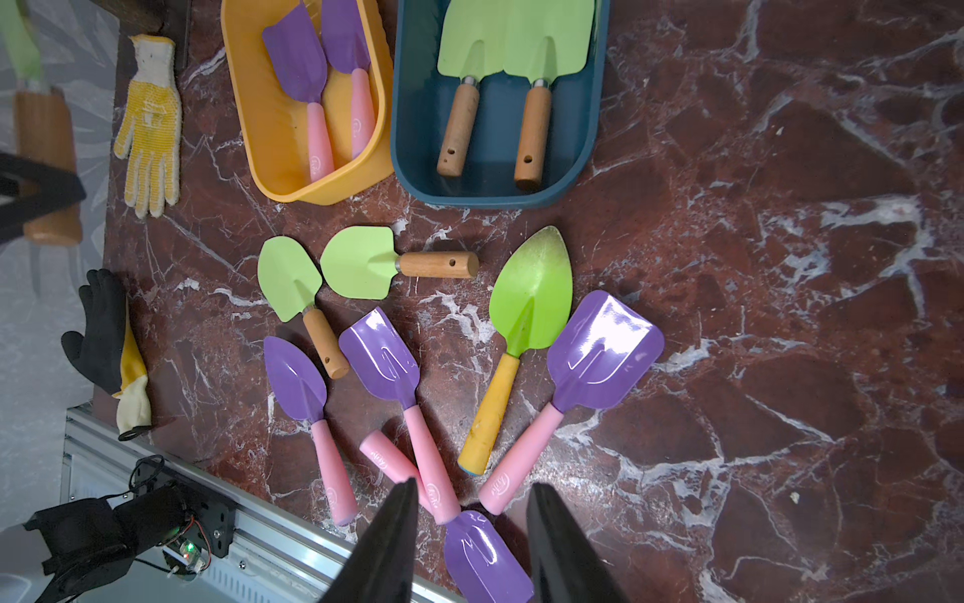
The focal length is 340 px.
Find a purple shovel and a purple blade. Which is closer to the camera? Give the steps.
Purple shovel: at (607, 346), depth ≈ 27.7 cm
Purple blade: at (292, 44), depth ≈ 38.1 cm
Comparison: 27.7 < 38.1
Closer to the camera: purple shovel
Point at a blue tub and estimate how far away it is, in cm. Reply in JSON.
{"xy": [423, 95], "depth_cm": 31.8}
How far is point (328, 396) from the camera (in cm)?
39.3
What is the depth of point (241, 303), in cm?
44.0
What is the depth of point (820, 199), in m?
0.244
